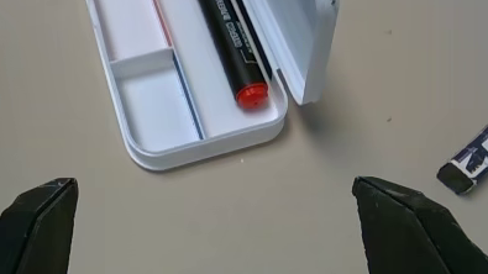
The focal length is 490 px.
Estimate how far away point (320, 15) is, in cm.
17.5
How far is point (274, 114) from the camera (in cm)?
25.7
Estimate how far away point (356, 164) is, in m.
0.25
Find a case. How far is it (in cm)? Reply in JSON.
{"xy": [159, 106], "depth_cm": 26.3}
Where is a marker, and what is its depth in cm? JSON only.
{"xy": [221, 19], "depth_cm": 26.9}
